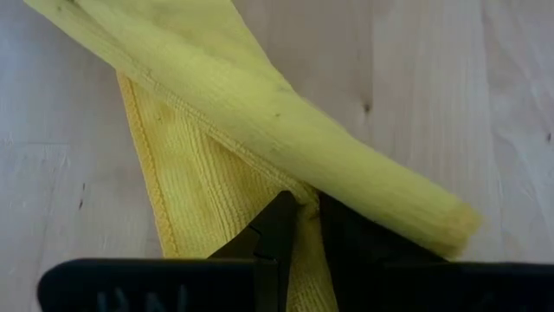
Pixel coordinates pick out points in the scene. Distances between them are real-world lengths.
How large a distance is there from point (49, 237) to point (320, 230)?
112mm

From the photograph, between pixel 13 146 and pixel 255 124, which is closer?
pixel 255 124

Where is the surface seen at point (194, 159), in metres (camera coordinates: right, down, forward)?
(-0.034, 0.001, 0.112)

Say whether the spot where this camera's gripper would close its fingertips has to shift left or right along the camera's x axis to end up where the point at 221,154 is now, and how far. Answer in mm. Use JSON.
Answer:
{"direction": "left", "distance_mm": 33}

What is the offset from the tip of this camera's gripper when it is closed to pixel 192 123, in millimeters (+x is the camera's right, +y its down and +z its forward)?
(-46, -33, 5)

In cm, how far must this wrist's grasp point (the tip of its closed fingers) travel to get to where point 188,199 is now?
4.6

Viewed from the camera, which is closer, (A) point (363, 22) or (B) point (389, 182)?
(B) point (389, 182)

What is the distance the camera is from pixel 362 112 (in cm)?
11.2

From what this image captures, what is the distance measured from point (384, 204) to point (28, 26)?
18.6 centimetres

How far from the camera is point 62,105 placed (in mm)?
127

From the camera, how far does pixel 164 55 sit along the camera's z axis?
11.2 cm

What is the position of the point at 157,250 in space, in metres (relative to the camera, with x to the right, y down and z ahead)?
(-0.049, 0.037, 0.111)

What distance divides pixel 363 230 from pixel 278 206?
1.10 inches

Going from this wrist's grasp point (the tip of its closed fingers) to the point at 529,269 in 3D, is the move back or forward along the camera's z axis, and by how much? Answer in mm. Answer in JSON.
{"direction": "back", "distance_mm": 75}

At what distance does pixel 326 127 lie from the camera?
0.332 ft

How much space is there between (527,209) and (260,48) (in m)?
0.117

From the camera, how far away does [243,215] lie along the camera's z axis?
4.19 inches

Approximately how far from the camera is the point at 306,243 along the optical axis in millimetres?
99

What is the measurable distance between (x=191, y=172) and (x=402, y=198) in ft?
0.258

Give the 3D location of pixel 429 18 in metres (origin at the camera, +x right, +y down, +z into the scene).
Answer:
(0.063, -0.059, 0.117)

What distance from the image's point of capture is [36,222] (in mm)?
118

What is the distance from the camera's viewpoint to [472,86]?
4.30 inches

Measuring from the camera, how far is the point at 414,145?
0.353ft

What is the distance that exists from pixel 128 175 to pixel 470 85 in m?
0.143

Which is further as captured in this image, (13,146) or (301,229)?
(13,146)
